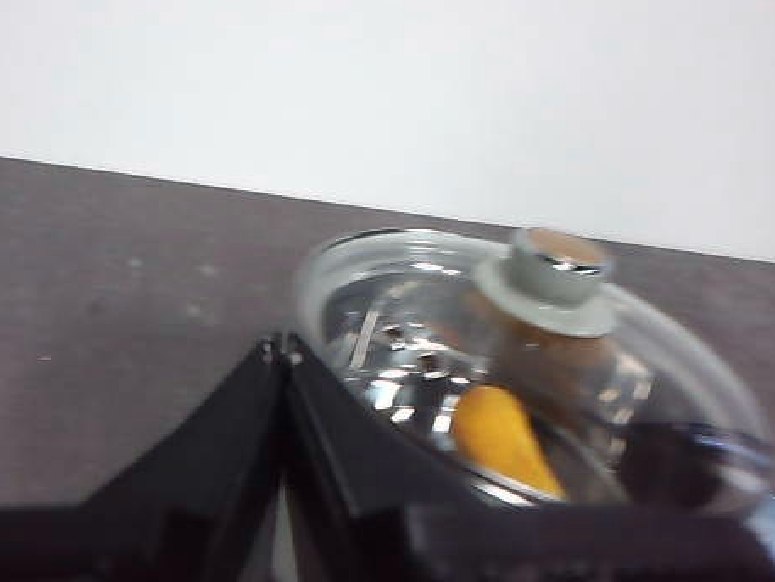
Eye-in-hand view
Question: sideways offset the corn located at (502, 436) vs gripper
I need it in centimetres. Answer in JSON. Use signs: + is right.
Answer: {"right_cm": 11.6}

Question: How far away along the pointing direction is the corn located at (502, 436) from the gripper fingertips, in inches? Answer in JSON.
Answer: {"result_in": 8.7}

